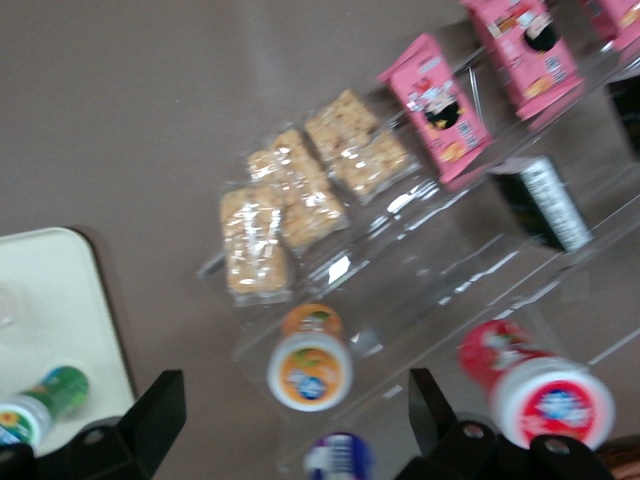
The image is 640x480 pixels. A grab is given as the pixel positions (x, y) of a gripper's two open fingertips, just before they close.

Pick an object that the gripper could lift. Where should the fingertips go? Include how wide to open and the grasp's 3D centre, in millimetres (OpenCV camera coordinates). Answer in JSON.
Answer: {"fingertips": [[260, 354], [364, 361]], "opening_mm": 79, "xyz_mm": [-9, 89, 293]}

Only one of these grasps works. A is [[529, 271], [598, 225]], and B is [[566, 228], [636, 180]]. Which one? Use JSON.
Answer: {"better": "A", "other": "finger_hits_object"}

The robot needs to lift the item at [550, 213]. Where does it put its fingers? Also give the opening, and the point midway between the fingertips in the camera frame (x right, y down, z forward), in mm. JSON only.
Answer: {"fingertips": [[502, 232], [573, 189]], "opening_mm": 64, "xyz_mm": [170, -24, 306]}

